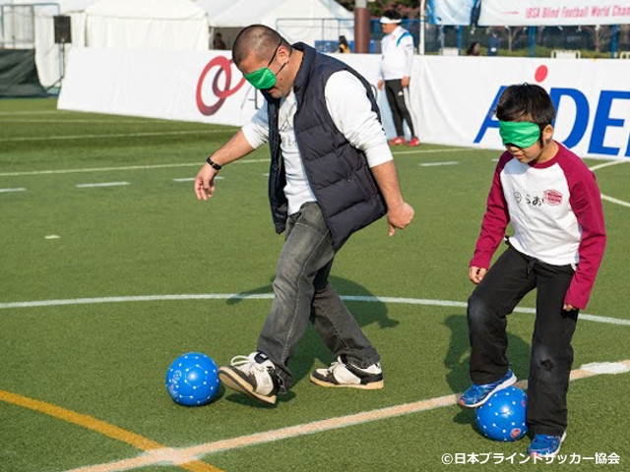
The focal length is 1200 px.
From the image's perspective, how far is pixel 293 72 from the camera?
611cm

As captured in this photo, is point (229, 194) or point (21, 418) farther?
point (229, 194)

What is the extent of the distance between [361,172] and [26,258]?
505 centimetres

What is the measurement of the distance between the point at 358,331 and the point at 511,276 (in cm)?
121

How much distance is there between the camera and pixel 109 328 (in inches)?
311

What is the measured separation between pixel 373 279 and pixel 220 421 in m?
3.61

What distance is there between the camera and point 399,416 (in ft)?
20.0

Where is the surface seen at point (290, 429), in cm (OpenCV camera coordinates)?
(-12, 95, 589)

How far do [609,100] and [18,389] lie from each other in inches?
495

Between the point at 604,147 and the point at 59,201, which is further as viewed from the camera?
the point at 604,147

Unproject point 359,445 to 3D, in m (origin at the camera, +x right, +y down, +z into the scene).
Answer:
(0.21, 0.99, 5.63)

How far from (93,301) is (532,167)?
13.9ft

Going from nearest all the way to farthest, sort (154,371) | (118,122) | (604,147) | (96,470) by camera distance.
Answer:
1. (96,470)
2. (154,371)
3. (604,147)
4. (118,122)

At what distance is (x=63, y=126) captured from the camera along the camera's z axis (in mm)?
24000

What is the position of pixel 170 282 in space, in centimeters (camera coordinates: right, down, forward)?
(-113, 37, 936)

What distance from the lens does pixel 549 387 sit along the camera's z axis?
5.57m

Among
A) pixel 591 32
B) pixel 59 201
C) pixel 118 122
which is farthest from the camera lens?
pixel 591 32

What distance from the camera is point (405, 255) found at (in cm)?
1049

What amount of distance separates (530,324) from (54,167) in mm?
10637

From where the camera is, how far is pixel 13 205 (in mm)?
13500

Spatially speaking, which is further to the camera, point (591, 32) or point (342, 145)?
point (591, 32)

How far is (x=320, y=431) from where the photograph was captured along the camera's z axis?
586 centimetres

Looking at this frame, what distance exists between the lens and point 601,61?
17484 millimetres
